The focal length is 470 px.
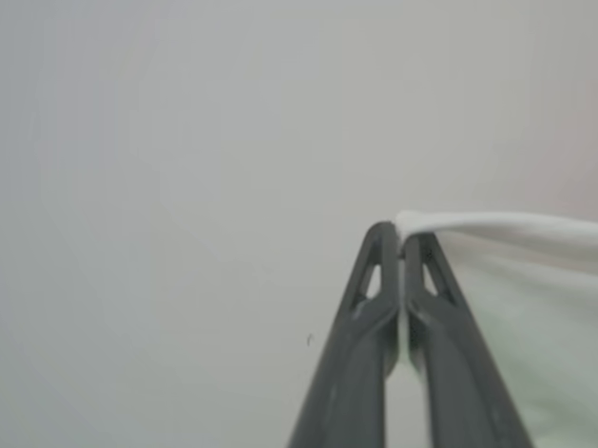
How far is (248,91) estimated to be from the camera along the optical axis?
323 millimetres

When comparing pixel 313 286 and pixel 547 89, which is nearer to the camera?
pixel 547 89

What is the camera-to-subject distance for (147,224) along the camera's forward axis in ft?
1.135

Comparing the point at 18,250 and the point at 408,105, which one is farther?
the point at 18,250

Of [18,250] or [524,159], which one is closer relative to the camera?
[524,159]

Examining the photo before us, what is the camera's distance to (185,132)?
1.102ft

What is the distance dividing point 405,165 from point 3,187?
0.923 ft

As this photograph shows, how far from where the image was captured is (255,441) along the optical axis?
36.5cm

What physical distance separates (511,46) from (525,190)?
0.313 ft

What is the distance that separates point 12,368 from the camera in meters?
0.389

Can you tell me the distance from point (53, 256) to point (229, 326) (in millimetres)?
130

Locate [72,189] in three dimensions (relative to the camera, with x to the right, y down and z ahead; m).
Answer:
(-0.152, -0.025, 0.356)

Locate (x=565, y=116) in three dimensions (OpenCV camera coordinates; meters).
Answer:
(0.169, -0.067, 0.267)

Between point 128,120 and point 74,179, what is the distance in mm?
55

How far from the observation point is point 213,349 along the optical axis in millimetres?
355

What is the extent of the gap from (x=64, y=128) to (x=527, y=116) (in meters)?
0.317

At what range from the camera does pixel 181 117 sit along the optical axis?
338 millimetres

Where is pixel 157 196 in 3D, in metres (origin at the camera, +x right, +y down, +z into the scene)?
(-0.093, -0.020, 0.342)

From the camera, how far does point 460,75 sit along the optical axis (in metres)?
0.282

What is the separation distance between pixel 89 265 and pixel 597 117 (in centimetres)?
35.5

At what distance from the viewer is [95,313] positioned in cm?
36.6
